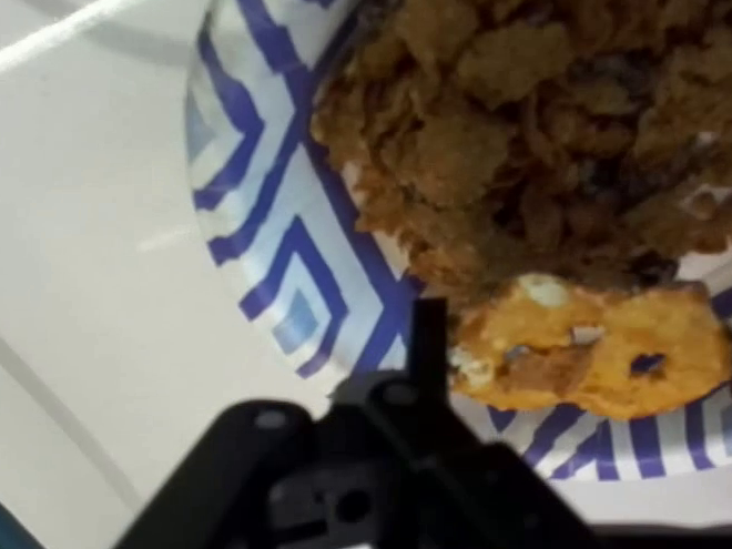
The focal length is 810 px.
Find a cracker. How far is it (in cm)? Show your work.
Pixel: (685, 336)
Opposite edges: (571, 394), (718, 320)
Size in the image = √((718 − 571)² + (394 − 320)²) = 165 px
Real size ≈ 3.1 cm
Depth = focal length × real size / size in the image = 810 × 3.1 / 165 = 15.2 cm
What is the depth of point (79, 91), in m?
0.194
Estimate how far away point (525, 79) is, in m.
0.151
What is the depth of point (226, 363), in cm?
24.8
